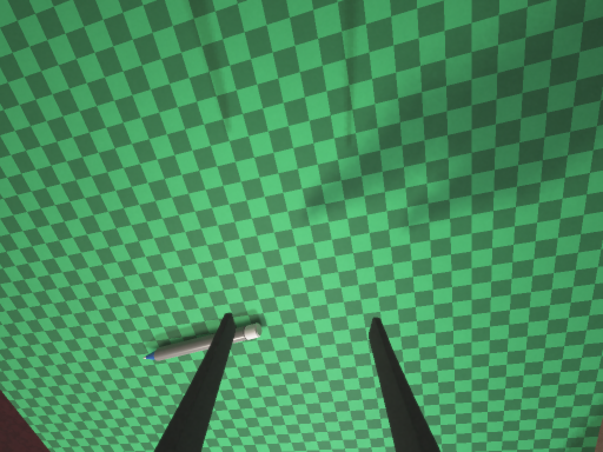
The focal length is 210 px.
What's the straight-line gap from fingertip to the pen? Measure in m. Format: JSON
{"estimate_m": 0.116}

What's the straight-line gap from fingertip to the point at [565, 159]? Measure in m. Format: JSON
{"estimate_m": 0.170}

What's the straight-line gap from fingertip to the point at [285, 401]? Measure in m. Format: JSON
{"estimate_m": 0.149}

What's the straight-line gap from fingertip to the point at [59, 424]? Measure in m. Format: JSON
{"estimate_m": 0.330}

